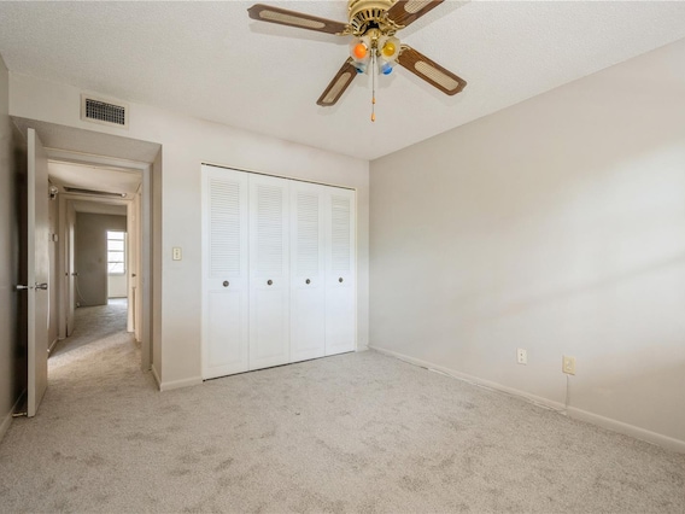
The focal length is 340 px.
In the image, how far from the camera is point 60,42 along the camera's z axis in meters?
2.01

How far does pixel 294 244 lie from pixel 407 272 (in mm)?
1247

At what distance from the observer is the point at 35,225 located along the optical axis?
7.81 feet

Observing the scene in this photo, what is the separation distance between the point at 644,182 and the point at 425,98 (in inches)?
60.7

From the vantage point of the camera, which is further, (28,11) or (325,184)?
(325,184)

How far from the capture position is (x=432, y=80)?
177 cm

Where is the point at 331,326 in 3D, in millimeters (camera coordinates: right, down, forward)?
(-130, 797, 3887)

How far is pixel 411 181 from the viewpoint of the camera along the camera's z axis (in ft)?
11.9

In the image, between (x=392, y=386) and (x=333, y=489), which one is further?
(x=392, y=386)

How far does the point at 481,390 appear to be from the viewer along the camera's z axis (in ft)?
9.31

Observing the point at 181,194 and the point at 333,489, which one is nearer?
the point at 333,489

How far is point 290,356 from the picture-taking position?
3573 millimetres

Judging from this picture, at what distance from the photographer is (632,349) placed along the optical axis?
211cm

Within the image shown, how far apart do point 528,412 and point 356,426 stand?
127 centimetres

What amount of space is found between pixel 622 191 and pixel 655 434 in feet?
4.92

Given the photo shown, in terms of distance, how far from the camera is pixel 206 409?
8.17ft

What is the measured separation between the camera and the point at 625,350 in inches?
84.3

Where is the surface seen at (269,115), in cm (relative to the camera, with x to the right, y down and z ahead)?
(-63, -123, 293)

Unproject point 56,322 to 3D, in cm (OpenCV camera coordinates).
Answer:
(-368, 84, 438)

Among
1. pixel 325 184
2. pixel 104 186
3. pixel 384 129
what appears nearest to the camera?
pixel 384 129

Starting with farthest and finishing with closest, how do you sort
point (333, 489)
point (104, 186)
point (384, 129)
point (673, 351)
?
point (104, 186), point (384, 129), point (673, 351), point (333, 489)

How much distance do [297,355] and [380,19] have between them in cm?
308

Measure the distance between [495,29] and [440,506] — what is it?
95.6 inches
